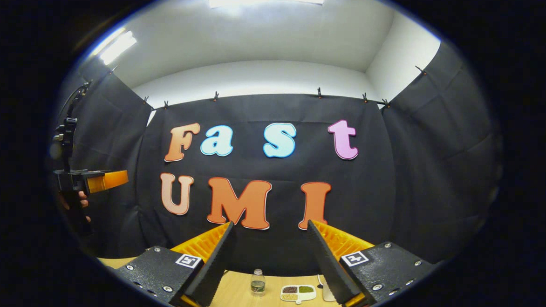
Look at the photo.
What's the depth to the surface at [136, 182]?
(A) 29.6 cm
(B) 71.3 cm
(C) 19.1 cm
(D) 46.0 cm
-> (B)
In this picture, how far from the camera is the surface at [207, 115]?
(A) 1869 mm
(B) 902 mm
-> (B)
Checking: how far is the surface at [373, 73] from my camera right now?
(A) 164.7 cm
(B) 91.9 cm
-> (A)
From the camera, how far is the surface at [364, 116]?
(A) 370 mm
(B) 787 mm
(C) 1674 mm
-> (B)
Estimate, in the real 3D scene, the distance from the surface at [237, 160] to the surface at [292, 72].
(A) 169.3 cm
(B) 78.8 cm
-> (A)
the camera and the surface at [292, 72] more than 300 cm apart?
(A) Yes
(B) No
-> (B)
